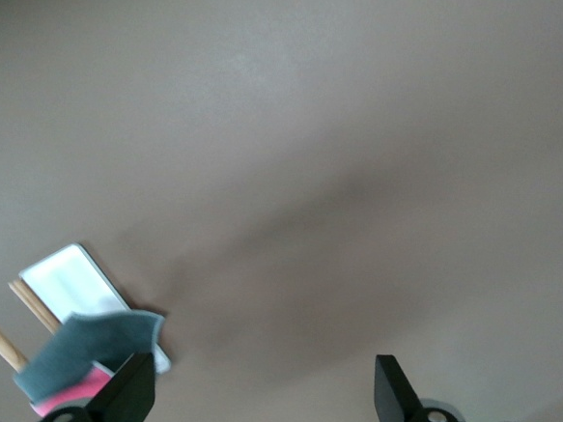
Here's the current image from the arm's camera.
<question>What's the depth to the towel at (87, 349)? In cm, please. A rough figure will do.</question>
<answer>48</answer>
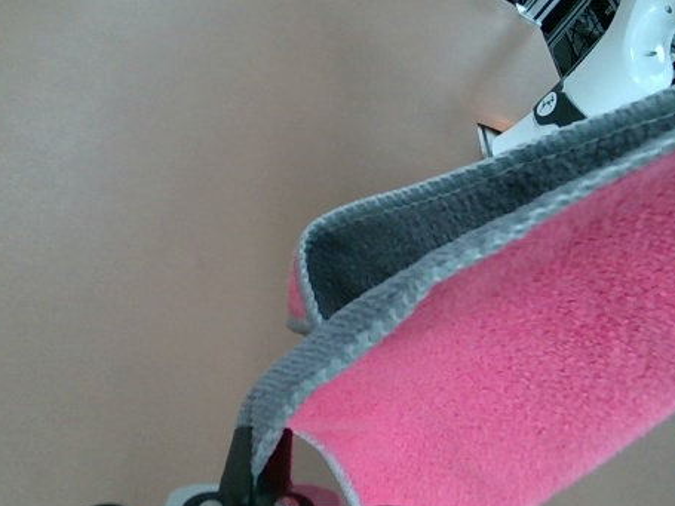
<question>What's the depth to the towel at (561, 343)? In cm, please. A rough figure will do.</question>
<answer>18</answer>
